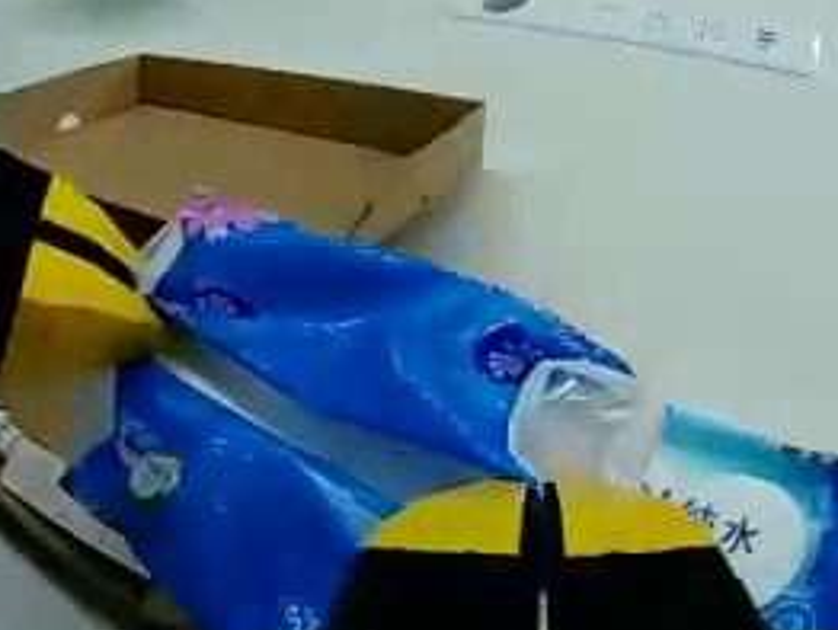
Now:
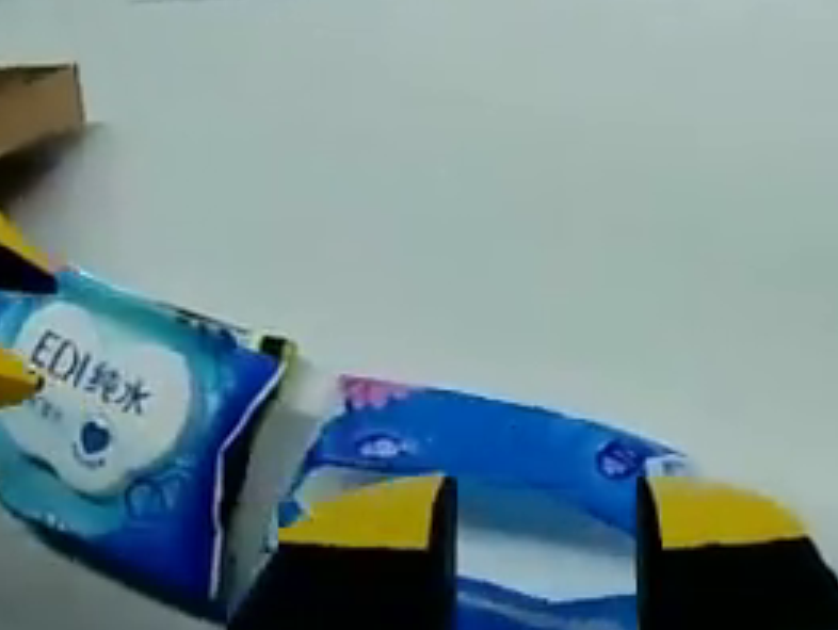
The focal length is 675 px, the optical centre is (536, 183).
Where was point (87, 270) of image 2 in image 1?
hidden
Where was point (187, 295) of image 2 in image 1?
[705, 405]
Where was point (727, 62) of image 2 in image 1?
out of view
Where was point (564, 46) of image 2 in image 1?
out of view
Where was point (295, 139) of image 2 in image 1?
[775, 235]
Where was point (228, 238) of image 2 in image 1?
[737, 342]
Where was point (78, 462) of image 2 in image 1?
hidden
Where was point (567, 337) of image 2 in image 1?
out of view
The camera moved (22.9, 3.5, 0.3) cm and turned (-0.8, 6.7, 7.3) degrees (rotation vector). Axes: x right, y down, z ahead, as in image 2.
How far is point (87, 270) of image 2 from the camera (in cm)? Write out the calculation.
In image 1: hidden, so can't triangulate
Depth ≈ 31.5 cm
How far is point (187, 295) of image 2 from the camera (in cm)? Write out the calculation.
In image 1: (705, 405)
Lens distortion: too large to triangulate
Depth ≈ 30.0 cm
